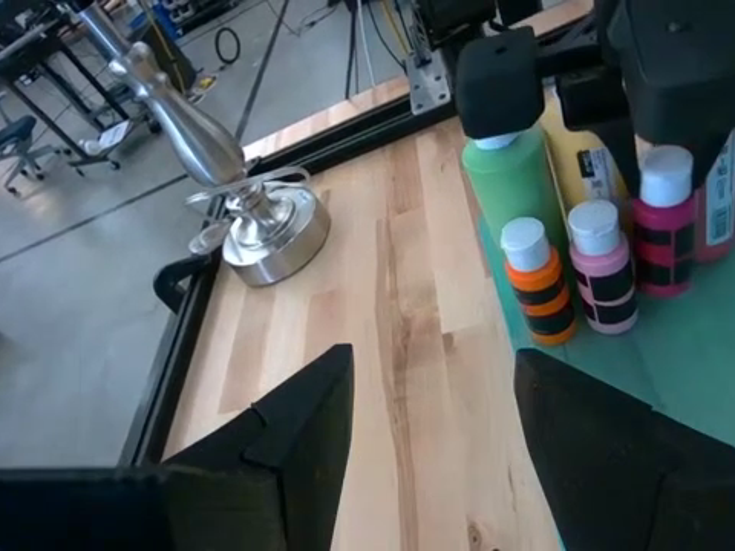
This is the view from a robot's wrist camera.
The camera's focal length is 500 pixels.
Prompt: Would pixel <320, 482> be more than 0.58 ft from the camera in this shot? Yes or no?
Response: No

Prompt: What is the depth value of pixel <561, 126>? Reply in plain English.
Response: 0.9 ft or so.

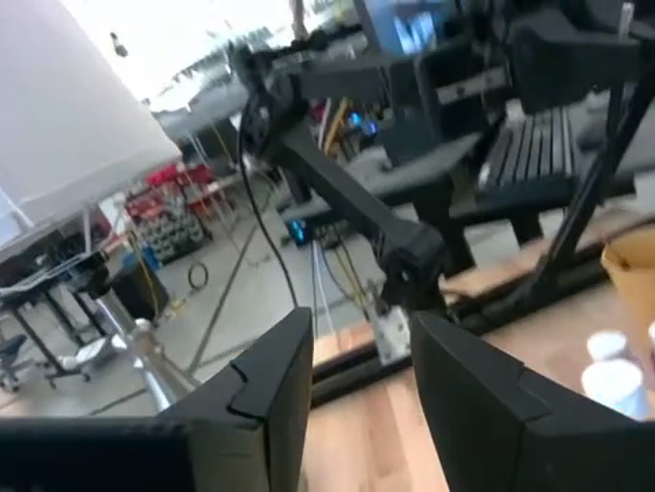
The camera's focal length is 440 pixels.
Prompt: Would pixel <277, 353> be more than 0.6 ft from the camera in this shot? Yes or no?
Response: No

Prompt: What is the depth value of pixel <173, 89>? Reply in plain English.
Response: 15.5 ft or so.

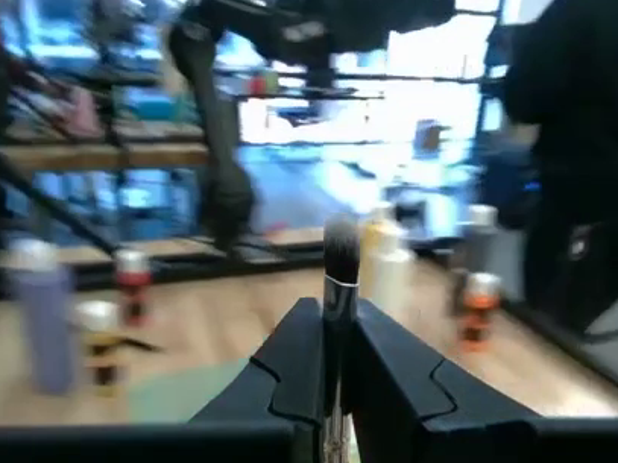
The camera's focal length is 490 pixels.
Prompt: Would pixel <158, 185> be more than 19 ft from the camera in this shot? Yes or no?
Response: No

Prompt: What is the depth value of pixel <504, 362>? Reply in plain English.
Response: 2.0 ft or so.

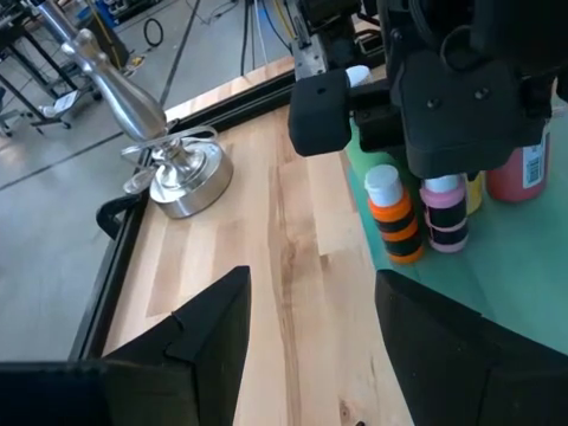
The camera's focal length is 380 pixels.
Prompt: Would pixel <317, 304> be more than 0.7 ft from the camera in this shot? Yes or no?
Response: Yes

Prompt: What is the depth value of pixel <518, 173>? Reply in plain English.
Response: 1.1 ft or so.

